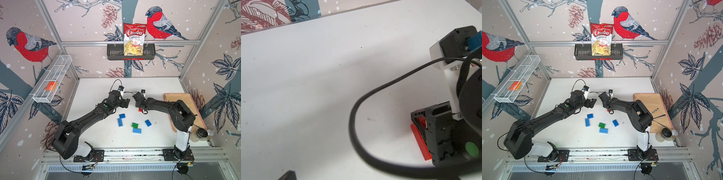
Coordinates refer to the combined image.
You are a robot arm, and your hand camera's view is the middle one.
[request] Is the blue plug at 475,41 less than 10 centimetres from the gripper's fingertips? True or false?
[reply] false
